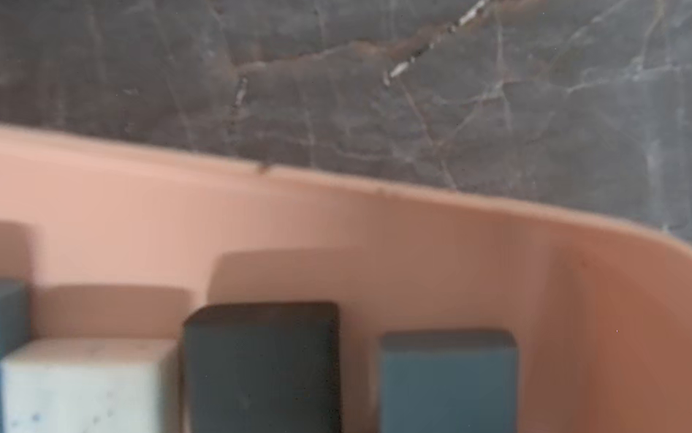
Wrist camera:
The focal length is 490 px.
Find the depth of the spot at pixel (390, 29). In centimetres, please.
9.2 cm

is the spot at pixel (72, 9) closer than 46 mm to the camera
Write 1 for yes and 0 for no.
0

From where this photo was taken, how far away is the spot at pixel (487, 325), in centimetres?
9.6 cm

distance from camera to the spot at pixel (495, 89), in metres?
0.091 m

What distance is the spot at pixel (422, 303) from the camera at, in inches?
3.8 in

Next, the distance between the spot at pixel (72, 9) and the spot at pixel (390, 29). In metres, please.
0.054 m

